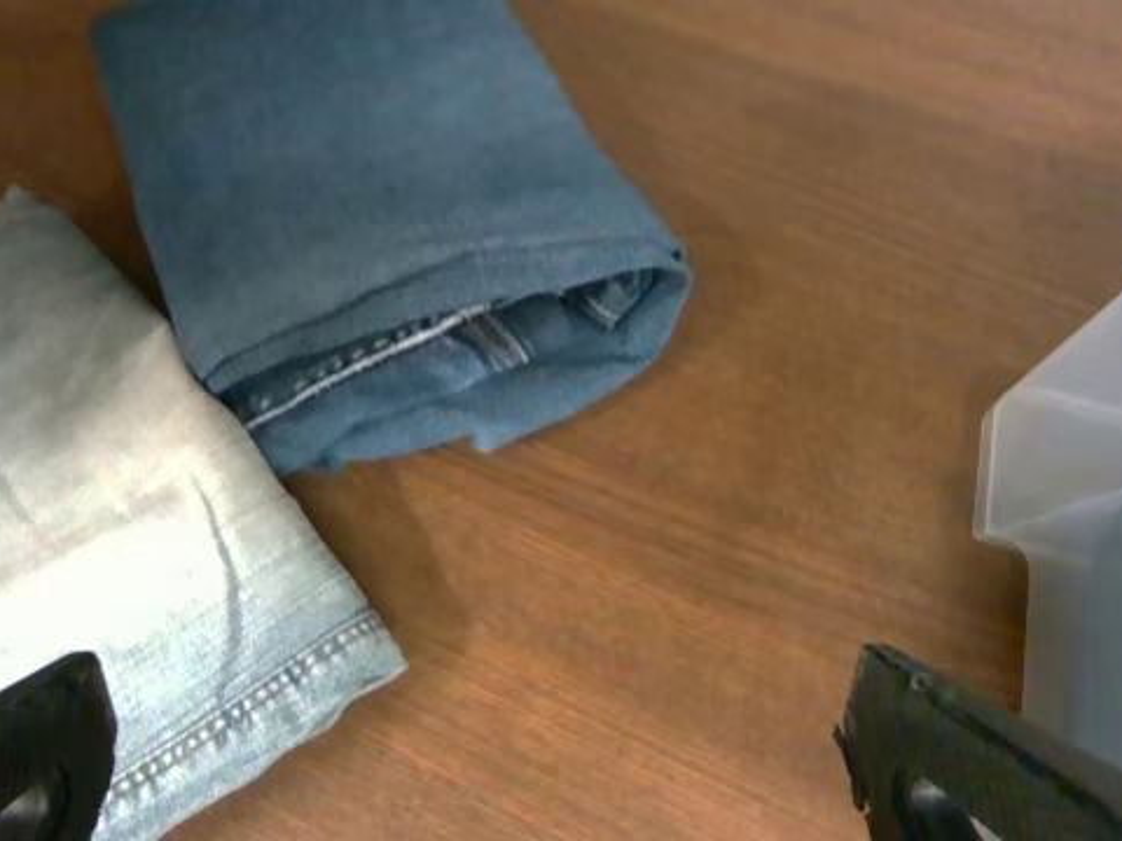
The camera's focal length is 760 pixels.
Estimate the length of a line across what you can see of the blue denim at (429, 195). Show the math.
Physical span ≈ 18.1 cm
Endpoints: (157, 267), (598, 152)
Span in pixels = √((598 − 157)² + (267 − 152)²) = 456 px
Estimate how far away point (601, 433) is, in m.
0.32
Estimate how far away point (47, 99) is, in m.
0.39
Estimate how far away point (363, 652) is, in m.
0.25
